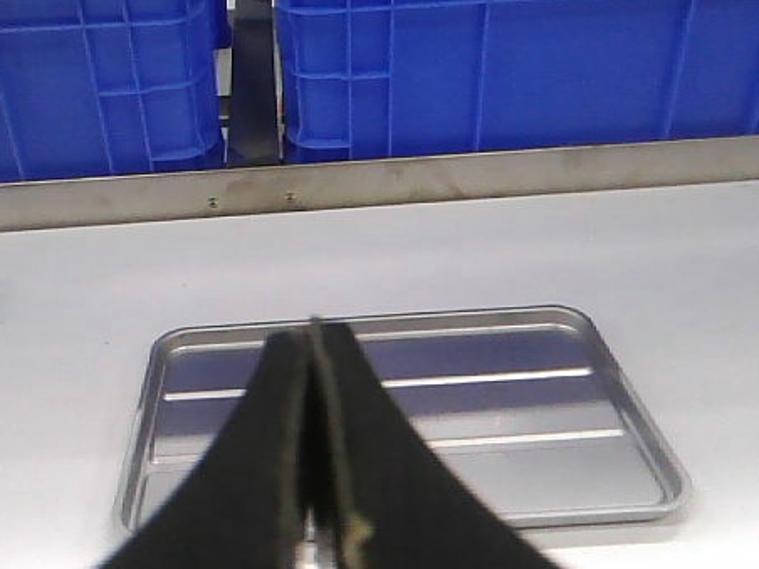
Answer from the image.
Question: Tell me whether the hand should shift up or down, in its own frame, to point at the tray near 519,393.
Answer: down

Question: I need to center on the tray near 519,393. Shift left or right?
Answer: right

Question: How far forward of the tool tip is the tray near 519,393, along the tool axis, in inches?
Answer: 9.7

